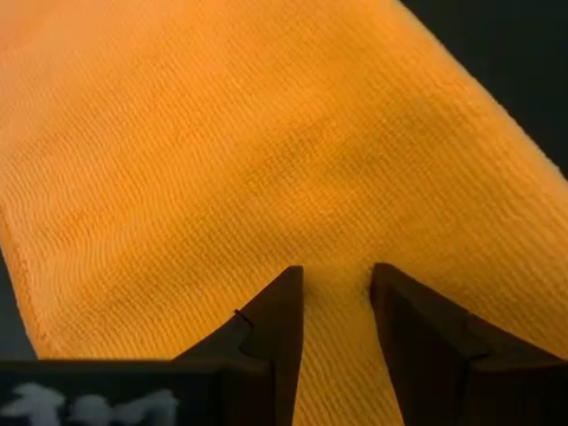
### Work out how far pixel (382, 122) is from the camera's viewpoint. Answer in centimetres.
10.5 cm.

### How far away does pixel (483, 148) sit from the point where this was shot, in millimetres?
94 mm.

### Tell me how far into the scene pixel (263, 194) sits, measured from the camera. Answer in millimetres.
111 mm.

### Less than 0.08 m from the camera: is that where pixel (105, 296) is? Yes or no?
No.

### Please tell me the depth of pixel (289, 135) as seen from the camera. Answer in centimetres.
11.2 cm.

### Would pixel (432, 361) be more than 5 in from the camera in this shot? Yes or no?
No.

